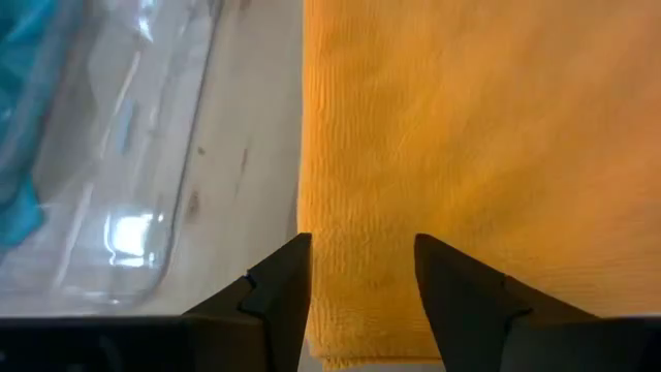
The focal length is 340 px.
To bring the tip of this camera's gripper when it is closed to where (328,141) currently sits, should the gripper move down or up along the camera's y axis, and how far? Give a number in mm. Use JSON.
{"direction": "up", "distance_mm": 38}

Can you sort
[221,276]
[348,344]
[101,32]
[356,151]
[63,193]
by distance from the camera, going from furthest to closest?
[101,32], [63,193], [221,276], [356,151], [348,344]

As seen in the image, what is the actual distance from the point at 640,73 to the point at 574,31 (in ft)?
0.09

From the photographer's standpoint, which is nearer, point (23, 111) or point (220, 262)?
point (220, 262)

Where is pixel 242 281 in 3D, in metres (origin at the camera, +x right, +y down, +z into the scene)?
(-0.020, 0.020, 0.072)

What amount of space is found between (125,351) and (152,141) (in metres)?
0.20

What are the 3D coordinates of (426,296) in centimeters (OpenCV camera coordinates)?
(2.6, 3.0, 9.5)

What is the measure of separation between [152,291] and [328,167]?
0.12 m

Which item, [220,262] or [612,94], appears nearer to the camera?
[612,94]

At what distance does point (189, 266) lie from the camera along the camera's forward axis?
0.17 m

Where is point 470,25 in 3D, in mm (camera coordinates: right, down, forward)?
(59, -70, 142)

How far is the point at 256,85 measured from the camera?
0.19 metres

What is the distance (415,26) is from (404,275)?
10.7 cm

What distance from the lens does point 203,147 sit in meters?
0.19

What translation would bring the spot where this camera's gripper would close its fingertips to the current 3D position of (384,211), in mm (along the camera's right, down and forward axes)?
(9, -11, 15)

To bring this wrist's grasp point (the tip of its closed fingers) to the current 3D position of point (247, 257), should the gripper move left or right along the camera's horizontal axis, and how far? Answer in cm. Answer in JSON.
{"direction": "left", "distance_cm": 5.2}

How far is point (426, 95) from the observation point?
136 mm

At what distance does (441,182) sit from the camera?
0.409ft

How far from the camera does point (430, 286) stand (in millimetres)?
92

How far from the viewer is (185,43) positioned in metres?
0.23

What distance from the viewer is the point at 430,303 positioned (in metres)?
0.09

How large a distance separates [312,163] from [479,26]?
0.09m

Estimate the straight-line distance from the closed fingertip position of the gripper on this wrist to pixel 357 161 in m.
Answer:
0.04

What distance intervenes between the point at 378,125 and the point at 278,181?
6.0 centimetres

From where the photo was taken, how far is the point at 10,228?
0.22m

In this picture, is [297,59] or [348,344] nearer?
[348,344]

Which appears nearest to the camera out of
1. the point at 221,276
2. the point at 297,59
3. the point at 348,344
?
the point at 348,344
